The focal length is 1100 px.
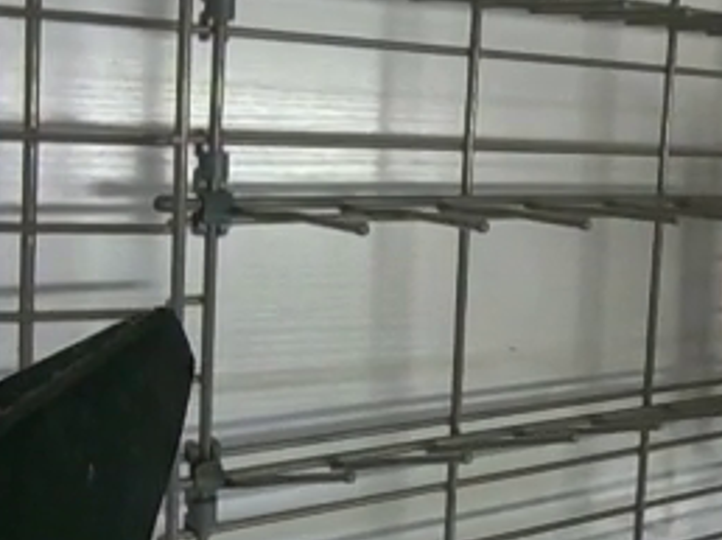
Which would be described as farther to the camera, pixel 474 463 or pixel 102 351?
pixel 474 463

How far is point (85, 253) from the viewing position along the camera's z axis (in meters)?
0.424

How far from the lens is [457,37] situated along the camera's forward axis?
477 mm

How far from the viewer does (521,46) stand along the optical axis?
492 millimetres

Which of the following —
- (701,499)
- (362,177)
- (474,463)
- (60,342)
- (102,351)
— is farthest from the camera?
(701,499)

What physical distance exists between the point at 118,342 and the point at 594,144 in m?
0.414

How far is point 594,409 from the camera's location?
21.38 inches

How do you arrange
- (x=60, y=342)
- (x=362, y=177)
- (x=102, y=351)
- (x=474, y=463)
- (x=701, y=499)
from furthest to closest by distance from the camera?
(x=701, y=499) > (x=474, y=463) > (x=362, y=177) > (x=60, y=342) > (x=102, y=351)

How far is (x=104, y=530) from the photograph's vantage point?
0.424 feet

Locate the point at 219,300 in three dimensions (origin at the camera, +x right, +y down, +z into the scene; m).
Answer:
(-0.053, 0.011, 0.447)

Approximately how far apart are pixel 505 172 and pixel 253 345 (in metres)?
0.137

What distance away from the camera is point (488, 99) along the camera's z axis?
48.9 centimetres

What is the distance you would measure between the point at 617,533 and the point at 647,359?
0.299 feet

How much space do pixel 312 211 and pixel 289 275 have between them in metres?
0.028

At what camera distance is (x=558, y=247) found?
1.703 feet

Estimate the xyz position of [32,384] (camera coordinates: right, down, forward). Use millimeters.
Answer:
(-33, 11, 120)

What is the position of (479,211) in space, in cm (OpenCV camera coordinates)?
(5.3, -2.6, 48.5)

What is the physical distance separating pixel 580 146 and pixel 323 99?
132mm

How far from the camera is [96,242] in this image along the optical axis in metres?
0.425

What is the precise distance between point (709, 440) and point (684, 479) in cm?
2.5

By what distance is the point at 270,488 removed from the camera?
0.466 m

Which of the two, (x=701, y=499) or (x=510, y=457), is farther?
(x=701, y=499)
